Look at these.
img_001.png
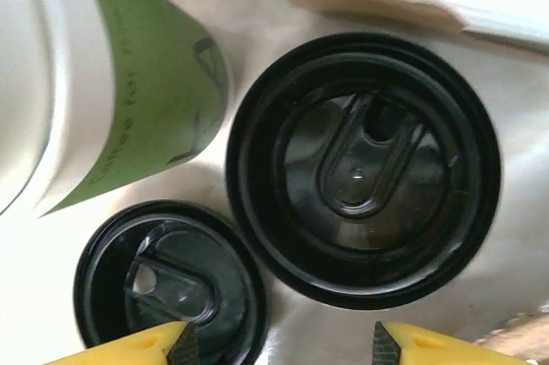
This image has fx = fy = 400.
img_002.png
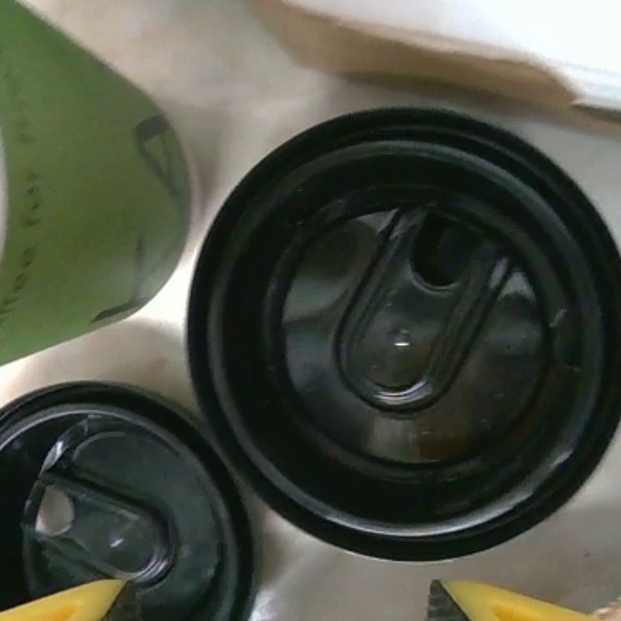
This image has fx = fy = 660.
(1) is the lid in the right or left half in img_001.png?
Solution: Left
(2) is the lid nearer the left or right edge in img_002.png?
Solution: Left
